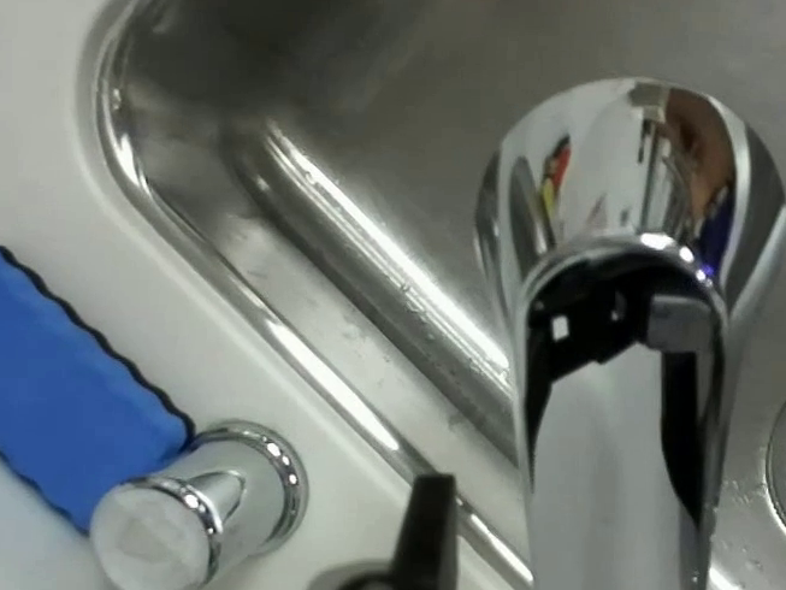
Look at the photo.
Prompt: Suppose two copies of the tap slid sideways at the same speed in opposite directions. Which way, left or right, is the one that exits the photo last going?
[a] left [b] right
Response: [a]

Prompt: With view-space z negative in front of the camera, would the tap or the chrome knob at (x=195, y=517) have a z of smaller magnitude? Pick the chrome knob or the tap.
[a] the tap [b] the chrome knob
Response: [a]

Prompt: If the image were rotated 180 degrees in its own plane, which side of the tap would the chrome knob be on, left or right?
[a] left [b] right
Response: [b]

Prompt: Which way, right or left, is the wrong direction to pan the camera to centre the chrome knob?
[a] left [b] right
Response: [b]

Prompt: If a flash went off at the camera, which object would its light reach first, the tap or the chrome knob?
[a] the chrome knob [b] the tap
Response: [b]

